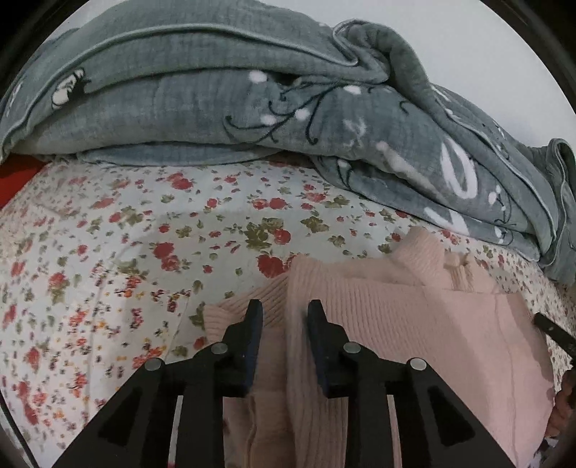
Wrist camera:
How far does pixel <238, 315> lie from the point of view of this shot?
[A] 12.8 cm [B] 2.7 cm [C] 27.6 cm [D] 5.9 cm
A
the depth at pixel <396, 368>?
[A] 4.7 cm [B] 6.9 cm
B
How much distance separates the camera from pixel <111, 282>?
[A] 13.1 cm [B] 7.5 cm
A
